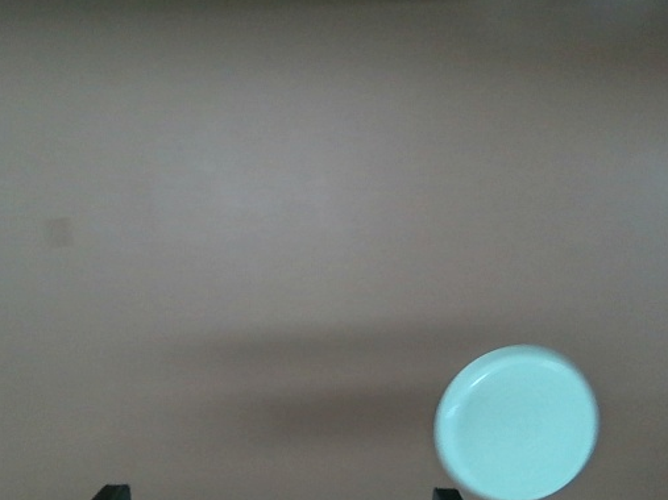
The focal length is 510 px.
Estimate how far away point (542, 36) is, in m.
0.531
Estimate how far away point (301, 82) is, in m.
0.525
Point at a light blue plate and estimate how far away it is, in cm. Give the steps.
Location: (517, 415)
Edge pixels: (435, 424), (597, 424)
Size in pixels = 597 - 435 = 162 px
Physical size ~ 17.7 cm
Depth = focal length * physical size / size in pixels = 510 * 17.7 / 162 = 55.7 cm
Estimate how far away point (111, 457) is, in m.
0.557
